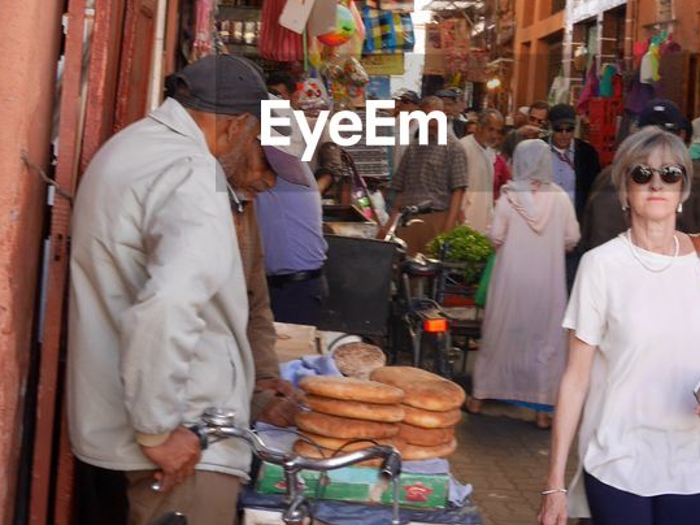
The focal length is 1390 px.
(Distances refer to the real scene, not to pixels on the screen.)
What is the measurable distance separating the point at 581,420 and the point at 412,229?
721cm

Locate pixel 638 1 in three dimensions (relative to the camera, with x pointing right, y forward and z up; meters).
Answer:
(4.44, 20.91, 4.00)

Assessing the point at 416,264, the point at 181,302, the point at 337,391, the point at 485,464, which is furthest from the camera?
the point at 416,264

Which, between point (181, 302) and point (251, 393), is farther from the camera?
point (251, 393)

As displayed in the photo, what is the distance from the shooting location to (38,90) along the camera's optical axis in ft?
12.6

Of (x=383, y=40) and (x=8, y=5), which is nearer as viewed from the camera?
(x=8, y=5)

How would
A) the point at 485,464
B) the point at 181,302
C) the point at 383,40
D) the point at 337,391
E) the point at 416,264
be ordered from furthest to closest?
the point at 383,40 > the point at 416,264 > the point at 485,464 > the point at 337,391 > the point at 181,302

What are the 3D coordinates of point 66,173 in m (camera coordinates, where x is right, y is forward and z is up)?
(-0.81, 4.06, 0.26)

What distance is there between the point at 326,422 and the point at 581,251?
4.94 m

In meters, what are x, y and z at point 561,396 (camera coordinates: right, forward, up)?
(0.63, 4.18, -0.40)

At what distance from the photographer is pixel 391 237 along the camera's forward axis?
1003 centimetres

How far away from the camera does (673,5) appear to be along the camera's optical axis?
19.2 metres

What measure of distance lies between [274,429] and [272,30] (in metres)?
8.01

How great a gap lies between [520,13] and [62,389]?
27792mm

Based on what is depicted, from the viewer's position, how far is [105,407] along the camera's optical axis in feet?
12.6

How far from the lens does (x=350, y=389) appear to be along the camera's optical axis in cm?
417

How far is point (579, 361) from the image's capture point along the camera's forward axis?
13.7 ft

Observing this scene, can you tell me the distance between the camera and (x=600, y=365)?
13.9 ft

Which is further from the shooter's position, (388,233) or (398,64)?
(398,64)

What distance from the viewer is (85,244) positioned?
3808 mm

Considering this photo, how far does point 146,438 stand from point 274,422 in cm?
91

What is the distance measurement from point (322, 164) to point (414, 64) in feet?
90.7

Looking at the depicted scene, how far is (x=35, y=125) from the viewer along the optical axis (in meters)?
3.84
